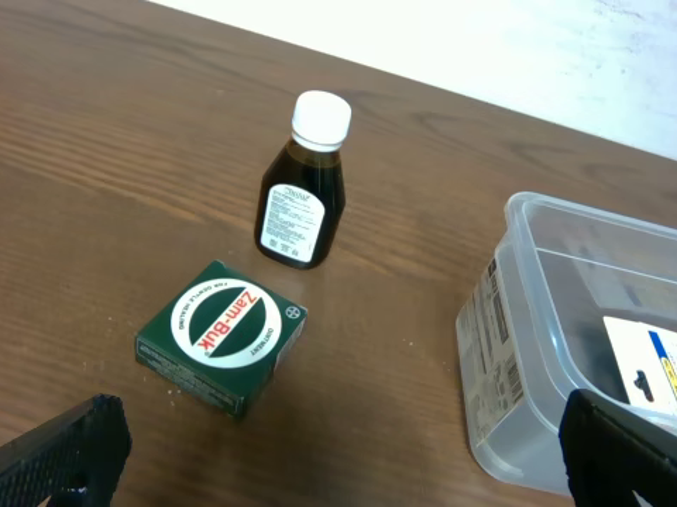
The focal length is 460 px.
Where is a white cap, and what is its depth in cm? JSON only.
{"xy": [322, 114], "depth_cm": 24.2}
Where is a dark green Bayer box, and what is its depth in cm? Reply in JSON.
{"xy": [215, 342], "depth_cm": 22.9}
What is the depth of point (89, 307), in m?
0.253
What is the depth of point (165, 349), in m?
0.221
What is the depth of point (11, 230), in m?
0.276
